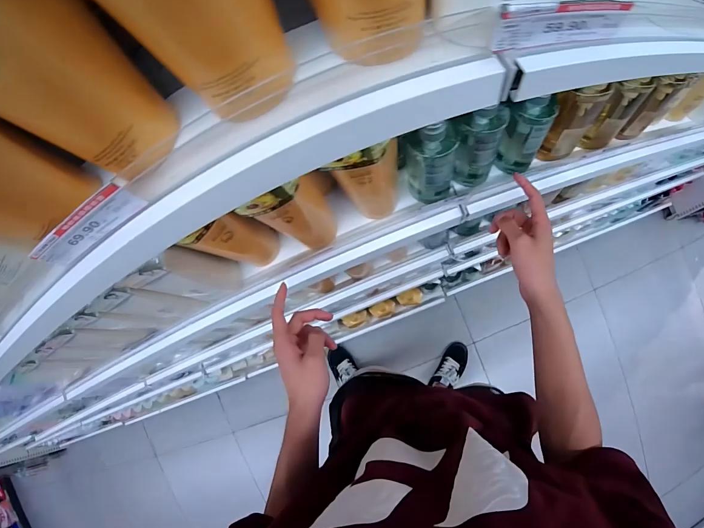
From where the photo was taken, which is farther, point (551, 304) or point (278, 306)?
point (278, 306)

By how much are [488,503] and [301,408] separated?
255 mm

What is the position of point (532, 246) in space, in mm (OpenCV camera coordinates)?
(207, -23, 395)

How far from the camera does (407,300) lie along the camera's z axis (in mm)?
1198

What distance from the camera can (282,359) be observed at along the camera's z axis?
1.421 feet

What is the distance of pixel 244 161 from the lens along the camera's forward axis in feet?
0.698

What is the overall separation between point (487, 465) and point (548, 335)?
0.639 ft

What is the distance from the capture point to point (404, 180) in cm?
50.4

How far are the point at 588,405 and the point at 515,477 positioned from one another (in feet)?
0.632

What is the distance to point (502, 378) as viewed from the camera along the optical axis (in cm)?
136.3

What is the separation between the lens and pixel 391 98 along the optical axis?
0.202m

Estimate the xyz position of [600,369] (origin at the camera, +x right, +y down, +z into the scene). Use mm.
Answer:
(1058, 440, 1292)

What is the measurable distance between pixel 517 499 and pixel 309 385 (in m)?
0.267

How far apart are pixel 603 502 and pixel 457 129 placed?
40.0 centimetres

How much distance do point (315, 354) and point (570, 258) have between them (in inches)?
52.85

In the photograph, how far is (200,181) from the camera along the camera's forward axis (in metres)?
0.217

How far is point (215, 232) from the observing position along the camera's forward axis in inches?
14.84

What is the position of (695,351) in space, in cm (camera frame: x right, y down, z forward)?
(158.1, 37.1, 113.8)

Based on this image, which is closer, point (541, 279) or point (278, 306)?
point (541, 279)

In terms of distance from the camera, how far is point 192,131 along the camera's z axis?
224 millimetres
